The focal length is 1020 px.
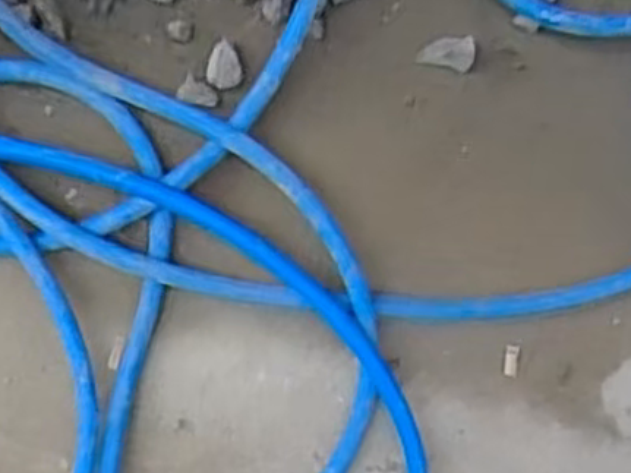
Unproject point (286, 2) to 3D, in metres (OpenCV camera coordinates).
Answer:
(-0.024, -0.198, 0.897)

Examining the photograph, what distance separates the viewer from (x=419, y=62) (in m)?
0.906

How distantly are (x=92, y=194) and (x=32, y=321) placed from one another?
0.395 feet

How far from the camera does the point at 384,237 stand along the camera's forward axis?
94.1cm

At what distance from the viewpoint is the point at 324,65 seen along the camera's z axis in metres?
0.912

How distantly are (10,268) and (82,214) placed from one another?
2.98 inches

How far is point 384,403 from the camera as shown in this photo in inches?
34.55

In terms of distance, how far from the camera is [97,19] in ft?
2.936

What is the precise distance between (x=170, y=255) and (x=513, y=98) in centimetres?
33.2

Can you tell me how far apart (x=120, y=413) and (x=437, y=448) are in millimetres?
280

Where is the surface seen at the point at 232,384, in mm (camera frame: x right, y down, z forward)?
(-74, 133, 910)

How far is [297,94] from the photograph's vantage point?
915 mm

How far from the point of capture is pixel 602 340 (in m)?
0.912

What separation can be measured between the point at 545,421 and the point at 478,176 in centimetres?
23.0

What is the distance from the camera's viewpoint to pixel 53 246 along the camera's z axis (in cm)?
86.2

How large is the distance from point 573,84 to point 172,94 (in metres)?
0.352

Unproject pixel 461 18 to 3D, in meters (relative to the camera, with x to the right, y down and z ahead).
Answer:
(0.129, -0.189, 0.911)

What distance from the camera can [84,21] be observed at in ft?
2.928
